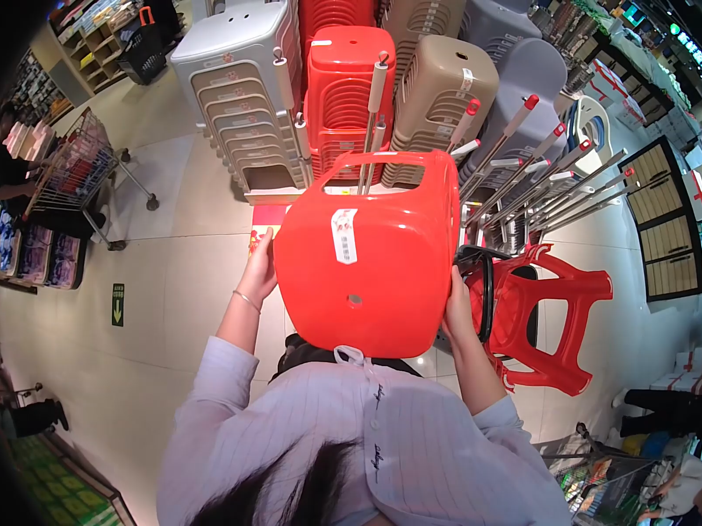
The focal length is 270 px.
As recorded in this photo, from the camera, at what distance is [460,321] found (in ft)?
1.278

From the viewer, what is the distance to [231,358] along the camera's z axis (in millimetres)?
365

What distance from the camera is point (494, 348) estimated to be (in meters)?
0.935

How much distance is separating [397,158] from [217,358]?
54.9cm

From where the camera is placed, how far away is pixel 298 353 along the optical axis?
0.549 metres

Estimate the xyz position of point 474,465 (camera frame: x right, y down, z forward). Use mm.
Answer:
(109, 190, 179)

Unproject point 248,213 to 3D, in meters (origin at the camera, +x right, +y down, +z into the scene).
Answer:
(-0.592, -0.283, 1.462)

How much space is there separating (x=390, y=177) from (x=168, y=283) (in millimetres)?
1404

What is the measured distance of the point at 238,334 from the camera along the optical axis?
0.394m

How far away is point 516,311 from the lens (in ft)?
3.070

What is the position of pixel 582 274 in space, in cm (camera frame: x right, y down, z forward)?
(68.7, 3.3, 59.2)

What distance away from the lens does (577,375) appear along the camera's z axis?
0.539 meters

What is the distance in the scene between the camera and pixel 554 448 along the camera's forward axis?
124.9 centimetres

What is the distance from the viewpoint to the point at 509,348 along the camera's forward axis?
2.916 ft

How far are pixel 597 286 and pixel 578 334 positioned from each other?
0.169m
